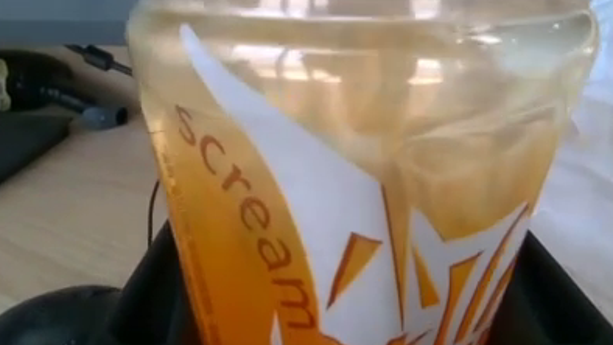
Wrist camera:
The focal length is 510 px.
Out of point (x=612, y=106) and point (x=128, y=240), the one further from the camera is point (x=128, y=240).
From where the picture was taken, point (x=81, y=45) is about 337 millimeters away.
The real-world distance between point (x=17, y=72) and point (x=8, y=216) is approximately 216 millimeters.
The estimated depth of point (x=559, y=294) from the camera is 88 millimeters.
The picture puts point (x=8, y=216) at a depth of 346 millimeters.
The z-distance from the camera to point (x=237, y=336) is 76 millimeters.
